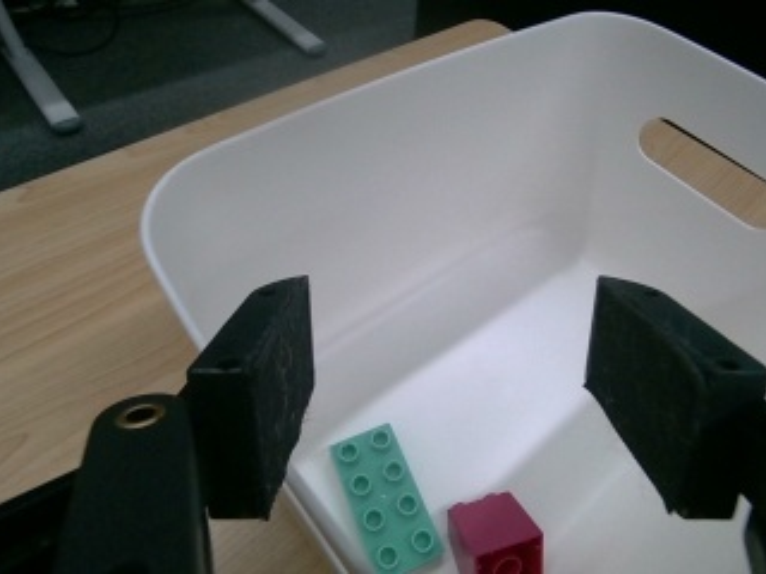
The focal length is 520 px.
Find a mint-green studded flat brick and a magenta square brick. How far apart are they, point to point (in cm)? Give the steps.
Mint-green studded flat brick: at (386, 496), depth ≈ 23.5 cm
Magenta square brick: at (496, 539), depth ≈ 21.2 cm
Difference across the image ≈ 4.7 cm
Depth difference = 23.5 - 21.2 = 2.3 cm
Distance = √(difference across the image² + depth difference²) = √(4.7² + 2.3²) = 5.2 cm
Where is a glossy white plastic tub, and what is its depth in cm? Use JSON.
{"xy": [470, 204], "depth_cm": 30.3}
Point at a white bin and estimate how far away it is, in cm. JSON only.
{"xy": [254, 180], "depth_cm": 18.3}
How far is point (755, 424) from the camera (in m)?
0.070
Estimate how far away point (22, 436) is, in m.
0.248
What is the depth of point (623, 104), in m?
0.280
